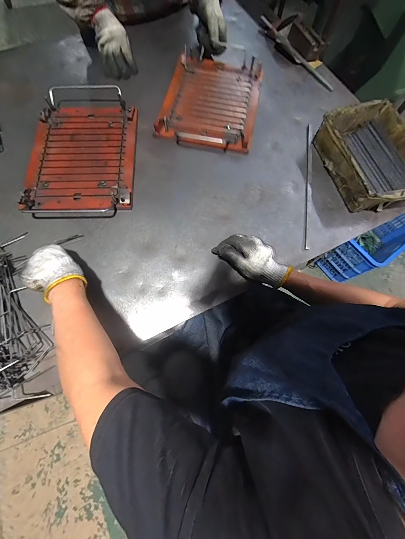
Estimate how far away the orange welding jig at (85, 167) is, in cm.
55.4
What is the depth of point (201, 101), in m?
0.599
